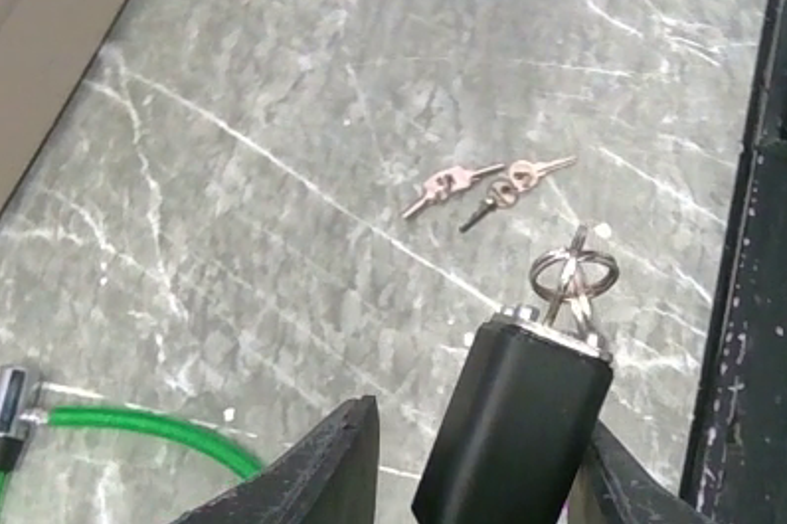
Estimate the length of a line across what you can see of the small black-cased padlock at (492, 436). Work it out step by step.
True size ≈ 2.0 cm
Edges: (443, 417), (576, 469)
Size in pixels = sqrt((576 - 443)^2 + (469 - 417)^2) = 143 px
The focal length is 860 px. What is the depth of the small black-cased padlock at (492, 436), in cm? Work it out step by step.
Depth = focal length * true size / size in pixels = 860 * 2.0 / 143 = 12.0 cm
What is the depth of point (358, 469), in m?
0.12
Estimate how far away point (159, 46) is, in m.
0.58
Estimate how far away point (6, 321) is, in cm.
51.0
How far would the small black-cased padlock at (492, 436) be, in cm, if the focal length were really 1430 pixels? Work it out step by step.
Depth = focal length * true size / size in pixels = 1430 * 2.0 / 143 = 20.0 cm
